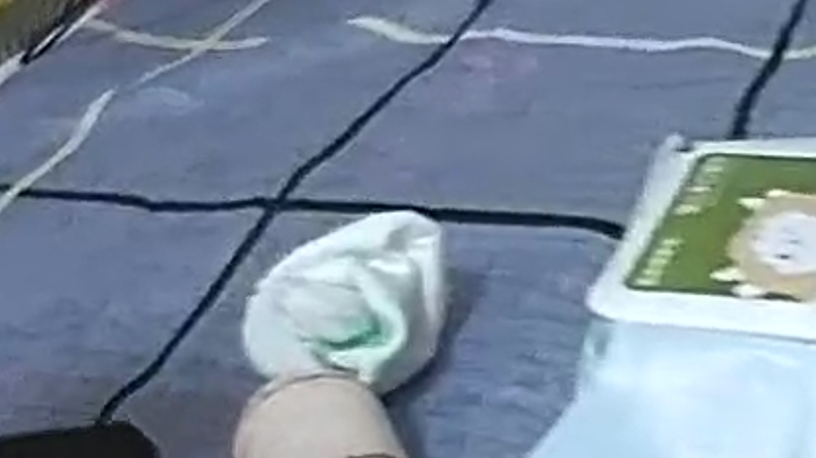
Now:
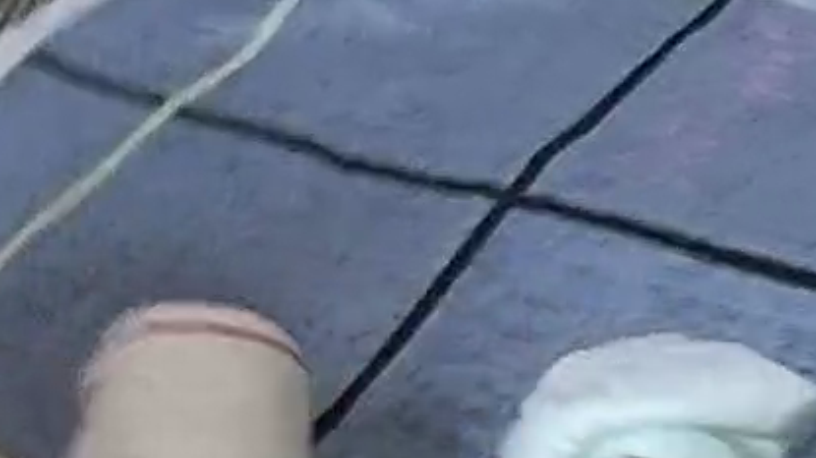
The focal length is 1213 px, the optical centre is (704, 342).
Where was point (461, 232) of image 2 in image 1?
[241, 235]
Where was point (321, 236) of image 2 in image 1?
[137, 257]
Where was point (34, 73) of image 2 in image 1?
out of view
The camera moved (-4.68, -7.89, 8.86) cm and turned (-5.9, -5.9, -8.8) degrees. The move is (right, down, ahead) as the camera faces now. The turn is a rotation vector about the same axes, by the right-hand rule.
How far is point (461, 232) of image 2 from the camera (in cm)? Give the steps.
Same point in image 1: (241, 235)
Lens distortion: too large to triangulate
Depth by eye ≈ 36.9 cm
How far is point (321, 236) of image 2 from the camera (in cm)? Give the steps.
Same point in image 1: (137, 257)
Lens distortion: too large to triangulate
Depth by eye ≈ 37.4 cm
